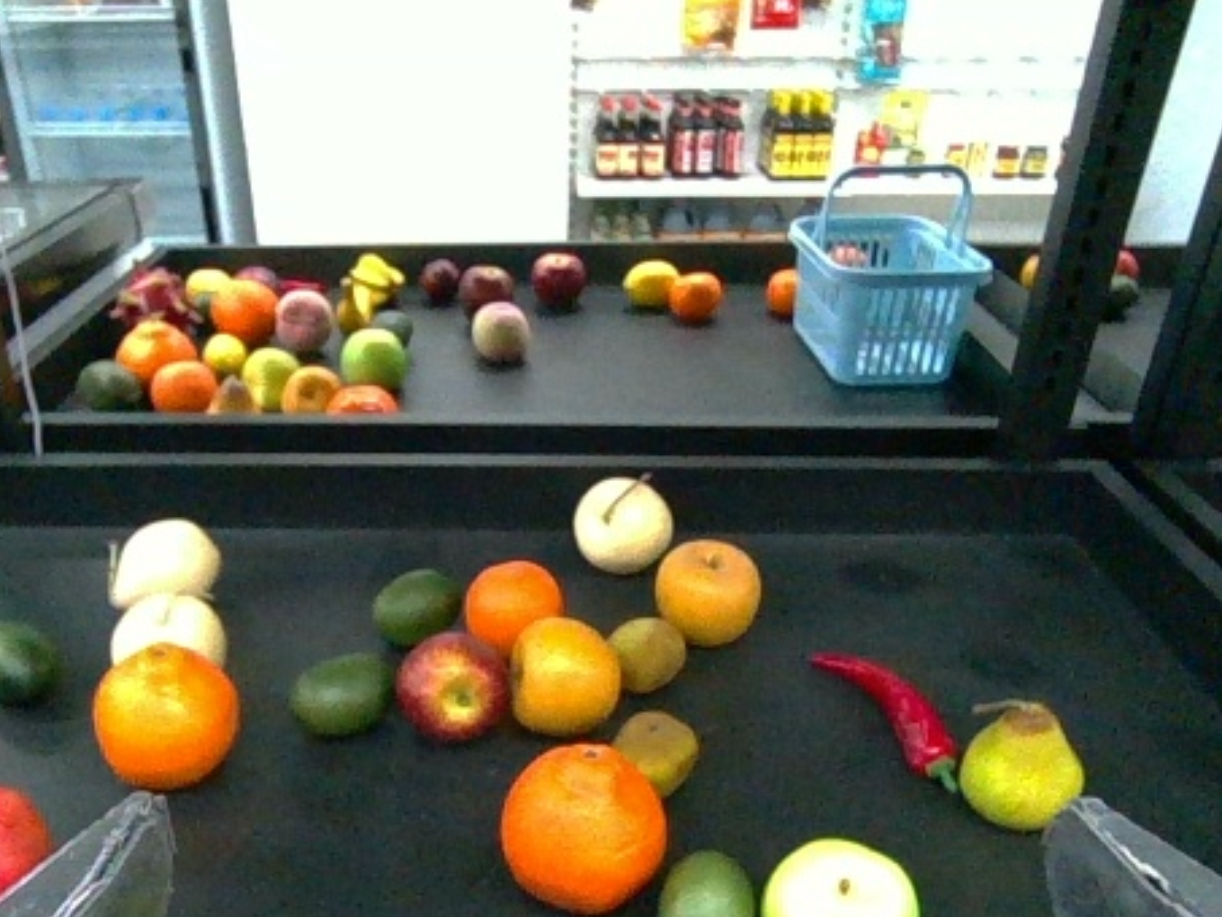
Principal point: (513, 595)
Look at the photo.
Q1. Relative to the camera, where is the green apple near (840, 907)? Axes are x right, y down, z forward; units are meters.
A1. (0.178, 0.169, 0.581)

